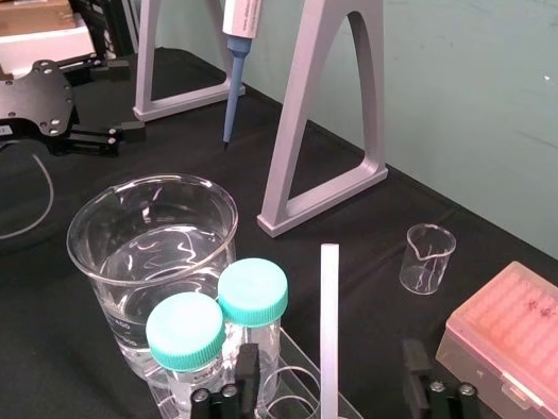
From the viewpoint of this photo, the point at 40,376 is 0.302 m away.
As for the point at 101,289 and the point at 16,16, the farther away is the point at 16,16.
As for the point at 322,23 and the point at 289,234, the farther away is the point at 289,234.
The z-distance from the camera to the point at 267,194 is 0.395 m.
